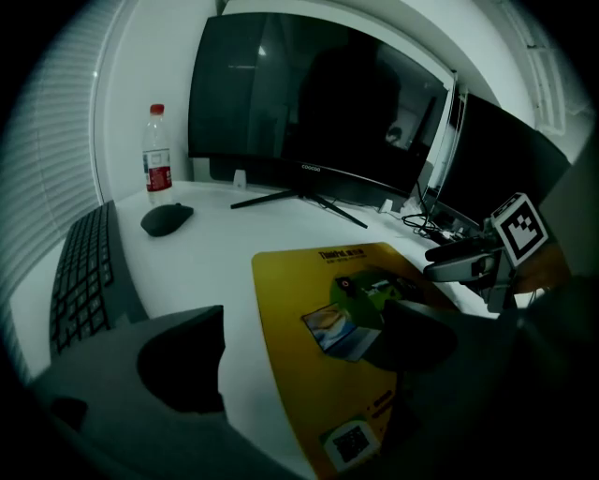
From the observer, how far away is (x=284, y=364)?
0.288 ft

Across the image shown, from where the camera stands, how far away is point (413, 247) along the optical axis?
1.011 ft

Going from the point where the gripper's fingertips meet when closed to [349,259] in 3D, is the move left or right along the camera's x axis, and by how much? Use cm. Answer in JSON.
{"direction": "right", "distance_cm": 6.6}

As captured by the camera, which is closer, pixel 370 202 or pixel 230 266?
pixel 230 266

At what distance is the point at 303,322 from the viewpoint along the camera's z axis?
0.121m

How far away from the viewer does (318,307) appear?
137 mm

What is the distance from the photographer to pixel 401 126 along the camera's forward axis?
9.46 inches

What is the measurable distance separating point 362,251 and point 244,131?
13.55 inches

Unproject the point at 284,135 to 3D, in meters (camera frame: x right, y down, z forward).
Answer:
(-0.038, -0.220, 0.261)

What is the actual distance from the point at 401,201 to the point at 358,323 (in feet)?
1.779

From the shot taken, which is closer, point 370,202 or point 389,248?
point 389,248

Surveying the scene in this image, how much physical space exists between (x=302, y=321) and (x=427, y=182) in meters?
0.658

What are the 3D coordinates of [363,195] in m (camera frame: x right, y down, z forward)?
(0.214, -0.152, 0.466)

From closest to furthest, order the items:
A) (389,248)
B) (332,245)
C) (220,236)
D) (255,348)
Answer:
(255,348), (220,236), (332,245), (389,248)

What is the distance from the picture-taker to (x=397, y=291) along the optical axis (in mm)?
174

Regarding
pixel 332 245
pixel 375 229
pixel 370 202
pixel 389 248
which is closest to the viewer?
pixel 332 245

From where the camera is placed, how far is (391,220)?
453 mm

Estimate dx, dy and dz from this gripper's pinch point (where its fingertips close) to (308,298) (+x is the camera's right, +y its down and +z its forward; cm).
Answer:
(-0.2, 1.1, 3.5)

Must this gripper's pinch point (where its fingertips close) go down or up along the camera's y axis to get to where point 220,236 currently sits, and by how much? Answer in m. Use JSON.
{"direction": "up", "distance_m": 0.056}

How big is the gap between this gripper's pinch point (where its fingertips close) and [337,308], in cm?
4.6

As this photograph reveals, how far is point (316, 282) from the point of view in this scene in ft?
0.544

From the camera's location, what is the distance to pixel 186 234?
18.7cm

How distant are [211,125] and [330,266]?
37.5 centimetres

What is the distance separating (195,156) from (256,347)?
15.66 inches

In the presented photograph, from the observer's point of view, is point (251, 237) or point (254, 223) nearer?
point (251, 237)

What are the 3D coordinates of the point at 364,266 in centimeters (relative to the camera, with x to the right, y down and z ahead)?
(9.6, 4.4, 20.8)

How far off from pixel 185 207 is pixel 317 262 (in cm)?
26.2
